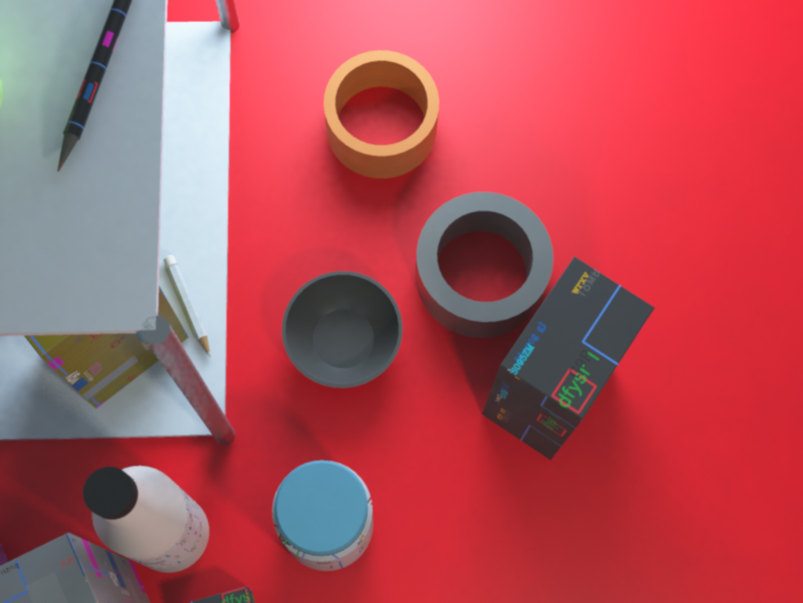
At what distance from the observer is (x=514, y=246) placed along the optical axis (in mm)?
1047

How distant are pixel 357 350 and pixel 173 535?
0.240 metres

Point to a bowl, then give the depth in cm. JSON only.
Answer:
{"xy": [342, 329], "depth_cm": 102.1}

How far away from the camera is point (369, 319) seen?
3.354 feet

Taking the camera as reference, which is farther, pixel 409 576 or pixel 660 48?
pixel 660 48

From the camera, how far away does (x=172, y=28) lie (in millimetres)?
1094

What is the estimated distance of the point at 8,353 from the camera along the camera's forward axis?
101.0 cm

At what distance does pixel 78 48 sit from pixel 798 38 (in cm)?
65.5

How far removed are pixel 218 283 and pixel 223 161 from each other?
10.8cm

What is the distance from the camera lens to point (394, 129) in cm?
107.6

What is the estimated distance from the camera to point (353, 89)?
1072 millimetres

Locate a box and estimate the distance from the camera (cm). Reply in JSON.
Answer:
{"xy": [565, 357], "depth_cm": 84.9}

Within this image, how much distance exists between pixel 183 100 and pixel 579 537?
1.605ft

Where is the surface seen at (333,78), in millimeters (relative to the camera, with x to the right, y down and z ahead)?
(-56, -183, 1036)

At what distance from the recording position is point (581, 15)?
1.109 meters

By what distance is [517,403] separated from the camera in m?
0.904

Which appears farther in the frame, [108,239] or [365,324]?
[365,324]

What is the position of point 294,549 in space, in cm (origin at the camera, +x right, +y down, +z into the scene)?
(-7.5, 17.4, 88.5)

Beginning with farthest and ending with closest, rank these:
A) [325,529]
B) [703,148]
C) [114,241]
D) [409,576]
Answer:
[703,148]
[409,576]
[325,529]
[114,241]
